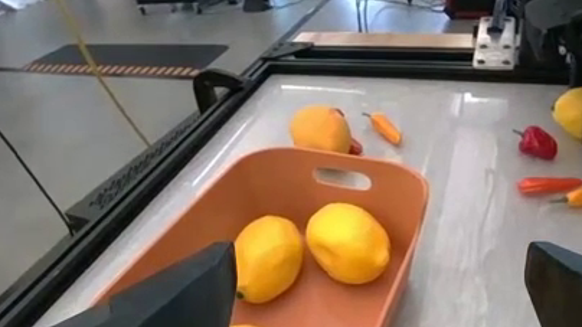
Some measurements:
Tell me the distance from the viewpoint to pixel (59, 164).
=> 239.2 centimeters
Which object has the greater depth, pixel (5, 19) or pixel (336, 131)?
=> pixel (5, 19)
How much is the distance from pixel (29, 304) to pixel (402, 111)?
=> 40.4 centimeters
Find the distance between pixel (111, 107) and the camera.
=> 286.8 centimeters
Which of the two, pixel (402, 111) or pixel (29, 304), is further from the camera?
=> pixel (402, 111)
For this image, determine the depth of pixel (293, 215).
=> 37.4 centimeters
I want to know how far pixel (5, 19) is from pixel (293, 215).
=> 571.8 centimeters
Pixel (336, 131) and pixel (111, 107): distance?
=> 267.4 centimeters
